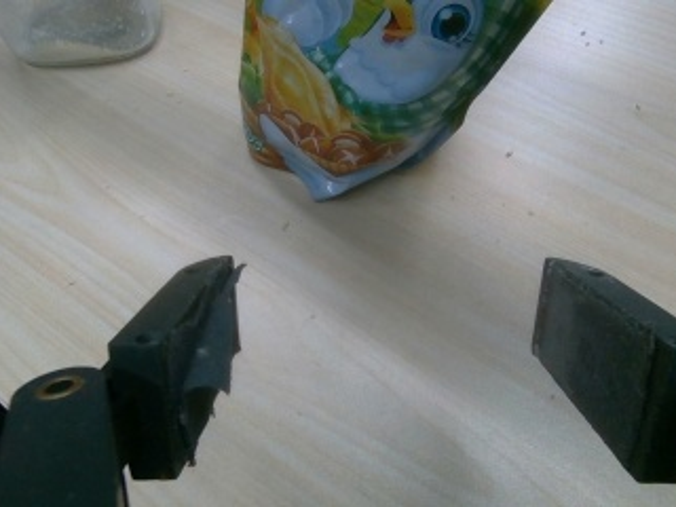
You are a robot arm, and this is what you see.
[INFO] the pouch at <372, 85> observed depth: 14.0 centimeters
[INFO] pixel <34, 43>/pixel <153, 461> farther from lens: pixel <34, 43>
[INFO] distance camera to pixel <406, 332>: 15.4 centimeters
[INFO] range delta pixel <142, 64> minus pixel <556, 138>: 3.2 centimeters
[INFO] distance the pouch at <372, 85> to pixel <153, 461>: 11.5 centimeters
[INFO] pixel <155, 286> depth: 16.4 centimeters
[INFO] pixel <417, 140> z distance from camera: 15.6 centimeters
